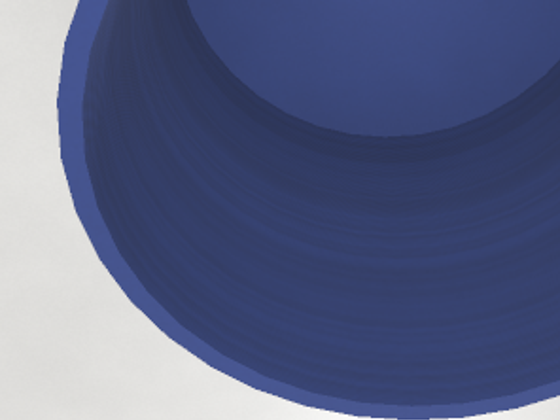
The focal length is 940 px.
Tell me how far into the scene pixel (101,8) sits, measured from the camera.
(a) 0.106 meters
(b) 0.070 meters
a
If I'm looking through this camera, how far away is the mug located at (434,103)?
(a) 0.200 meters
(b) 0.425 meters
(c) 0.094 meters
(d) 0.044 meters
a
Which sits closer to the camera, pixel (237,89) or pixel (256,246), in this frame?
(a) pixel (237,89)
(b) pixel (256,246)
b
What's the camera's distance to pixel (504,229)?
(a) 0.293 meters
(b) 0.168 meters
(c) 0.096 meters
b
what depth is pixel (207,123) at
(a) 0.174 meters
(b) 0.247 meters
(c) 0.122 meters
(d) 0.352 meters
a
